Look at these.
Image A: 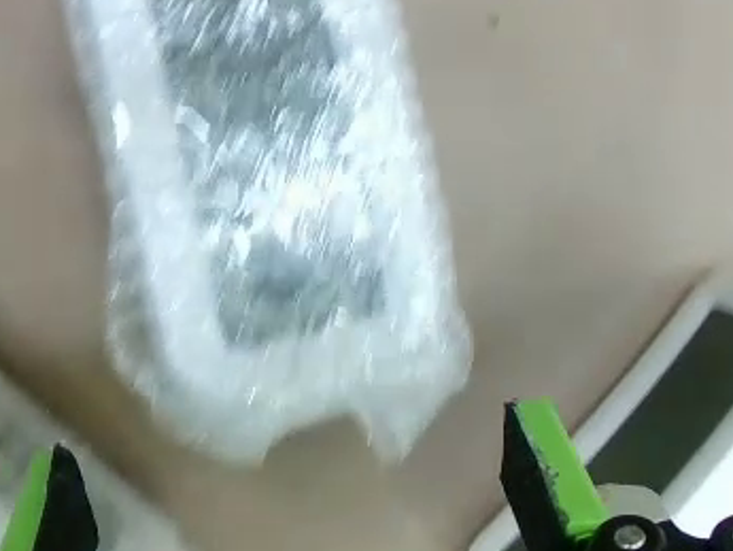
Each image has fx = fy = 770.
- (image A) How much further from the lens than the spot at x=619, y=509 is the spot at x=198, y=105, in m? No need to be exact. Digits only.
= 0.06
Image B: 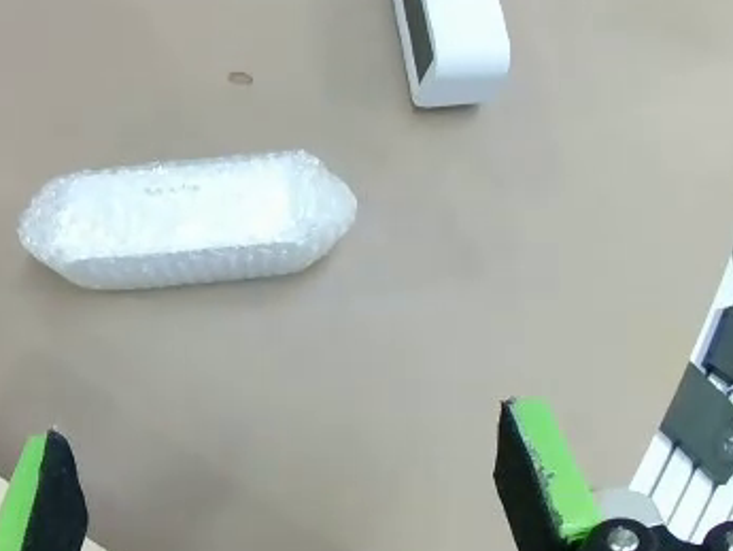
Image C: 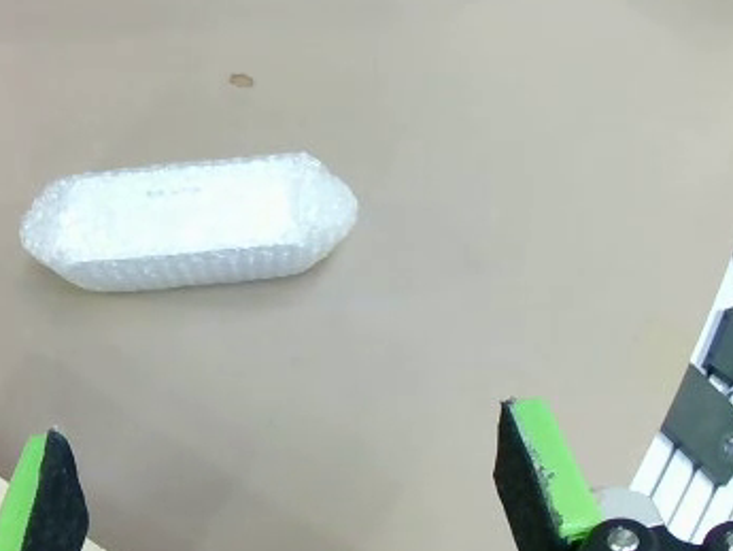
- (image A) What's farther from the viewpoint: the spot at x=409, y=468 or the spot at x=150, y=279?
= spot at x=409, y=468
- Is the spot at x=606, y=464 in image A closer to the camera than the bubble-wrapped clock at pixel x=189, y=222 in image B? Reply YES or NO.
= YES
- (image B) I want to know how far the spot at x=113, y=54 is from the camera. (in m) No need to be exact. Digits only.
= 0.48
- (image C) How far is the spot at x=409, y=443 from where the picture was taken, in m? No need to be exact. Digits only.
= 0.46
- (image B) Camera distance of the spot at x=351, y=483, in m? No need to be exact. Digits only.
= 0.45
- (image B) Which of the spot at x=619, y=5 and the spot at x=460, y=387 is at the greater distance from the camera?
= spot at x=619, y=5
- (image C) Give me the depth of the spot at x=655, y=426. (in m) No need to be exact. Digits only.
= 0.48
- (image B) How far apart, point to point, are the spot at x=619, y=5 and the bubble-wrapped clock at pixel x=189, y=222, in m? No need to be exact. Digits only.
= 0.37
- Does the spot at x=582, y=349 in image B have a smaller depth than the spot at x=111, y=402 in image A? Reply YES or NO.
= NO
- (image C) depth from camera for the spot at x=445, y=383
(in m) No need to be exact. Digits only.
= 0.47
